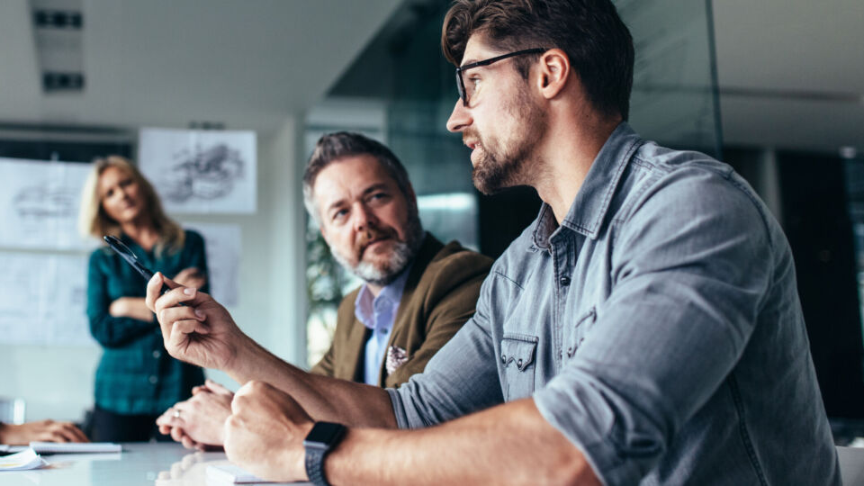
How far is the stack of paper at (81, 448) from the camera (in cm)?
154.1
